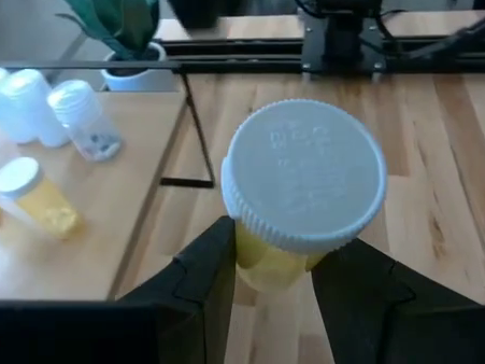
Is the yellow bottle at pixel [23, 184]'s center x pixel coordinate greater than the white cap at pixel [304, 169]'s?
no
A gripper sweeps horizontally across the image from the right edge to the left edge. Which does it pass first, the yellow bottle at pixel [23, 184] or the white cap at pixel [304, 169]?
the white cap
